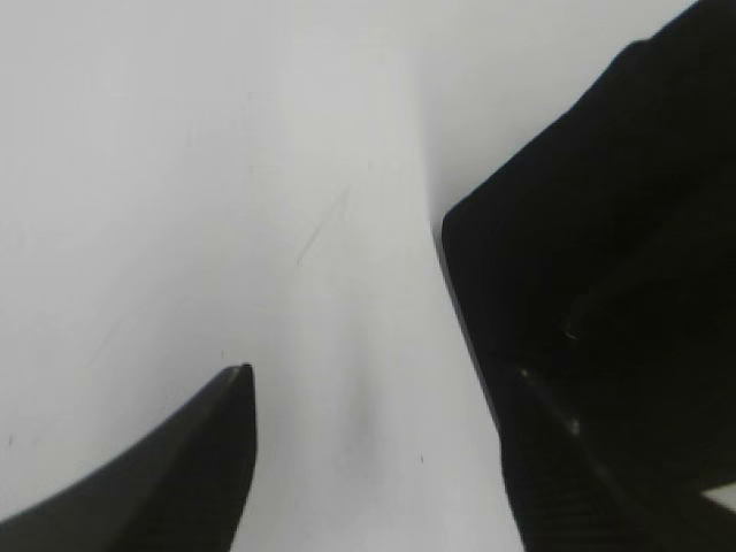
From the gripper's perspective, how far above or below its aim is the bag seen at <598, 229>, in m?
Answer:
Up by 0.014 m
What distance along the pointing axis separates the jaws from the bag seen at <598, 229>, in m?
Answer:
0.078 m
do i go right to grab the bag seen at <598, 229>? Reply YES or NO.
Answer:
YES
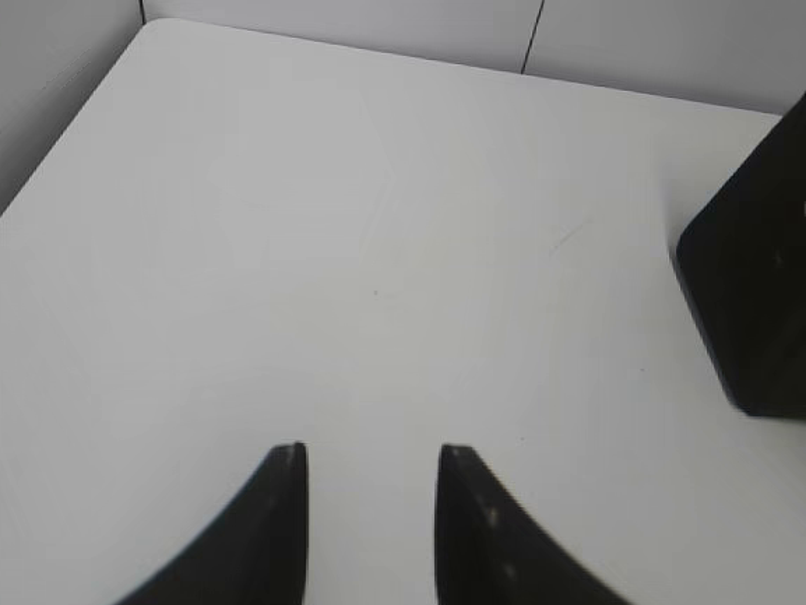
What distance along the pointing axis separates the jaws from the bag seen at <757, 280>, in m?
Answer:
0.291 m
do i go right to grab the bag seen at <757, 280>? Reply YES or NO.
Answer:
YES
